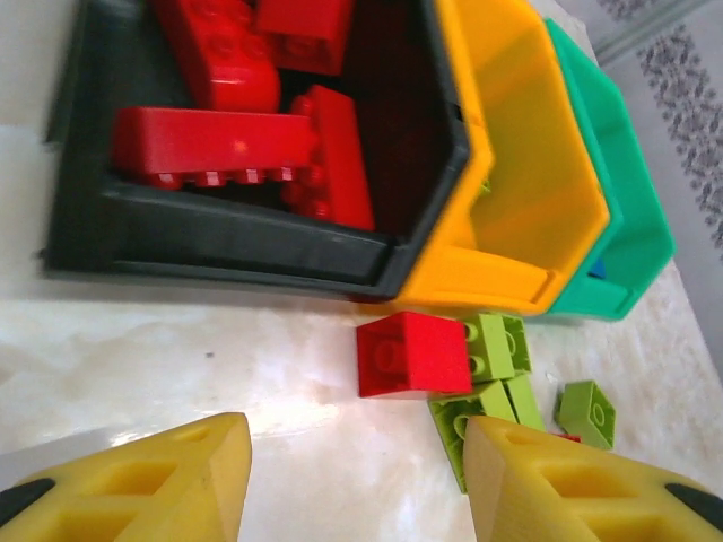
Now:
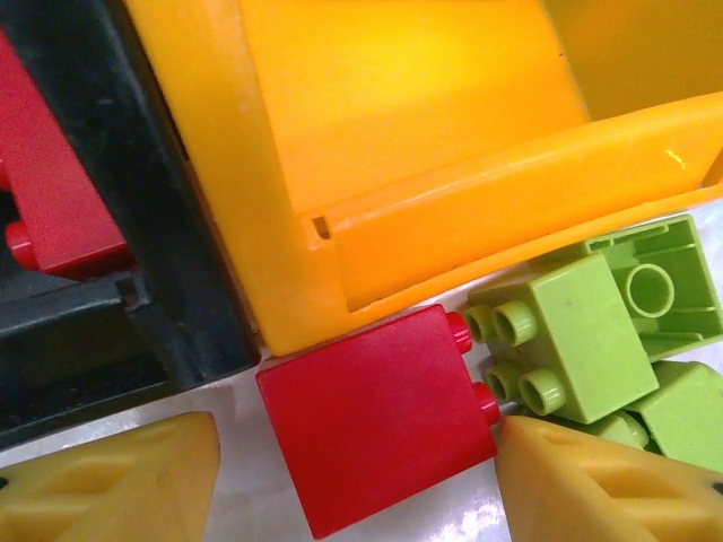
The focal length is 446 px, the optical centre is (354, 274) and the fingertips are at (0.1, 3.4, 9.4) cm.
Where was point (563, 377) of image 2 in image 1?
[486, 359]
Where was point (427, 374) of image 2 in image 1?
[456, 338]
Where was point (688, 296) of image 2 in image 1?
[520, 352]
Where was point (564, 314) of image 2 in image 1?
[489, 333]
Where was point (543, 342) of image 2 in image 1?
[480, 343]
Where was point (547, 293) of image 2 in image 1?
[484, 321]
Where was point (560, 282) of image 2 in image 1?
[489, 319]
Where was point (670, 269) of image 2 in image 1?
[514, 338]
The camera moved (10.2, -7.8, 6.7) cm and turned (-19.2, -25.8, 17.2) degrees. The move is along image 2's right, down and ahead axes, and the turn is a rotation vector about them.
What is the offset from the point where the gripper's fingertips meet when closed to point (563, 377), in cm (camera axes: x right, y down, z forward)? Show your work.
Match in image 1: (486, 359)
Lens distortion: small
Without the rotation = (486, 359) rotated by (19.2, 25.8, -17.2) degrees = (763, 116)
Parallax in y = 116 - 377 = -261 px
Pixels from centre = 116 - 274 = -158 px
Depth = (focal length · move down - pixels from centre · move ahead) / parallax = (446 · (-7.8) - (-158) · 6.7) / (-261) = (-3478.8 - (-1058.6)) / (-261) = -2420.2 / (-261) = 9.3 cm
Right of the camera = (x - centre x) · depth / focal length = (563 - 354) · 9.3 / 446 = 4.4 cm
Down from the camera = (y - centre y) · depth / focal length = (377 - 274) · 9.3 / 446 = 2.1 cm
Offset = (right, down, depth) - fingertips = (4.4, 2.1, 9.3) - (0.1, 3.4, 9.4) = (4.3, -1.3, -0.1) cm
Between the fingers? maybe
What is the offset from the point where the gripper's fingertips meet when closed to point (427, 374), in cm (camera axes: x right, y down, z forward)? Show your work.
Match in image 1: (456, 338)
Lens distortion: small
Without the rotation = (456, 338) rotated by (19.2, 25.8, -17.2) degrees = (710, 104)
Parallax in x = 710 - 427 = 283 px
Pixels from centre = 710 - 354 = 356 px
Depth = (focal length · move right - pixels from centre · move ahead) / parallax = (446 · 10.2 - 356 · 6.7) / 283 = (4549.2 - 2385.2) / 283 = 2164 / 283 = 7.6 cm
Right of the camera = (x - centre x) · depth / focal length = (427 - 354) · 7.6 / 446 = 1.2 cm
Down from the camera = (y - centre y) · depth / focal length = (374 - 274) · 7.6 / 446 = 1.7 cm
Offset = (right, down, depth) - fingertips = (1.2, 1.7, 7.6) - (0.1, 3.4, 9.4) = (1.1, -1.7, -1.8) cm
Between the fingers? no
